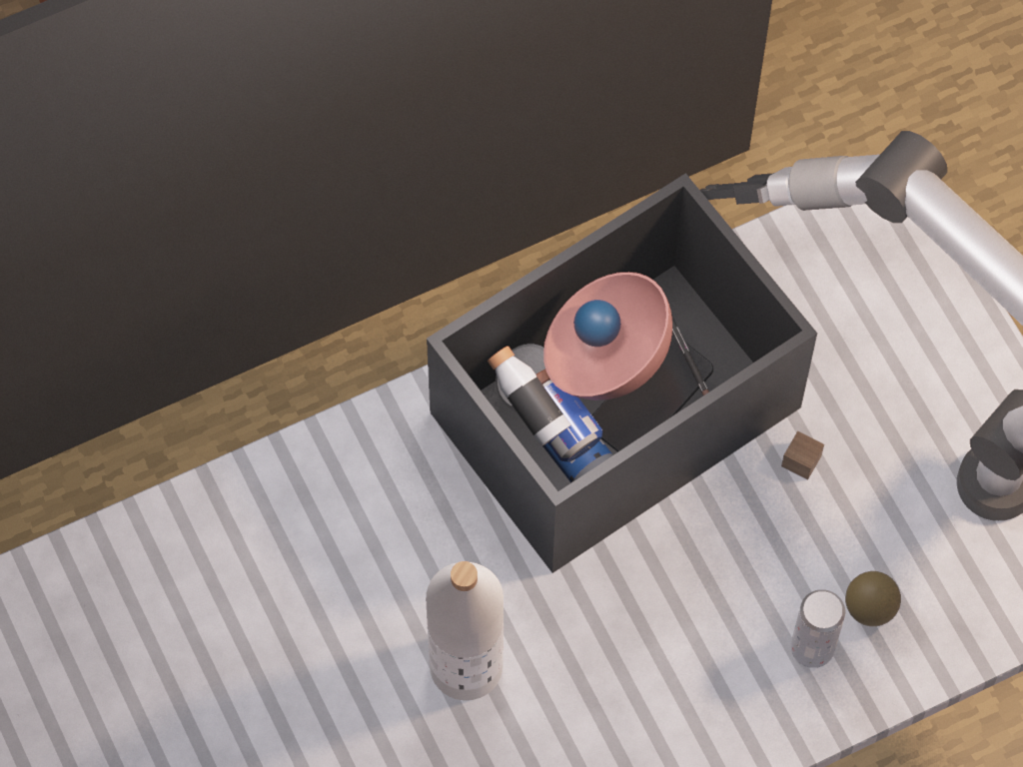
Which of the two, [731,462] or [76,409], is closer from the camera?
[731,462]

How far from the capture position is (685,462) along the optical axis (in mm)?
3848

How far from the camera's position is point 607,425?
12.734ft

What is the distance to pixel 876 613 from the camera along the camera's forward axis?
379.5cm

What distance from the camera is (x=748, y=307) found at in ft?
12.734

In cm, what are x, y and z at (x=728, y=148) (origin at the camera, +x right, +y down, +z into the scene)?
(32.4, -35.0, 476.0)

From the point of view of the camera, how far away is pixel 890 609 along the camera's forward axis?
3.799m

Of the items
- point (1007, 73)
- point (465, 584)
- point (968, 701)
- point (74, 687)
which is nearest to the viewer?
point (465, 584)

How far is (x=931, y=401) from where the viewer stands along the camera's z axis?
396.6cm

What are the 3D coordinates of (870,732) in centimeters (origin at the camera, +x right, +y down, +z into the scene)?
(42.6, 41.4, 379.1)

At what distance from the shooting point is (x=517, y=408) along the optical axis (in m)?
3.753

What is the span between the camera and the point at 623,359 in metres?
3.817

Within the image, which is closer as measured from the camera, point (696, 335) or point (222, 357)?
point (696, 335)

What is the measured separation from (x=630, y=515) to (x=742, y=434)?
0.557ft

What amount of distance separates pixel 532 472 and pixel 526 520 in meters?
0.158

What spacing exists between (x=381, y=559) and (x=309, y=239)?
65.6cm

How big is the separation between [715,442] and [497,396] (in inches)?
11.41

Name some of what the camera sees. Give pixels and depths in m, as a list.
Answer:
- cube (802, 455): 3.895 m
